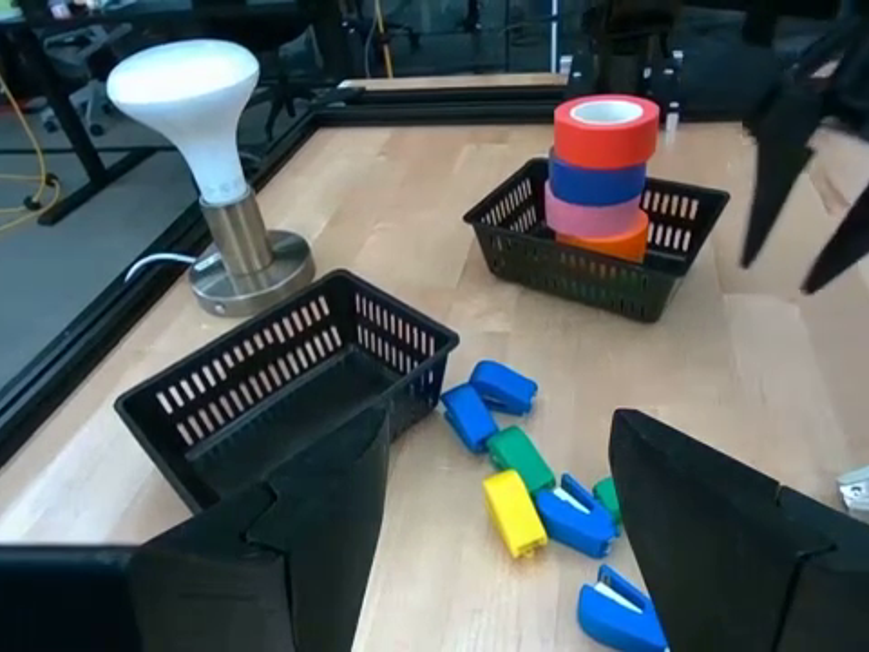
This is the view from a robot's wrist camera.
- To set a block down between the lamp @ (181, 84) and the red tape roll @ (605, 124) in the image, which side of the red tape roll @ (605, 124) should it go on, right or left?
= left
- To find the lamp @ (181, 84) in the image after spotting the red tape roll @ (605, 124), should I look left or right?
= left
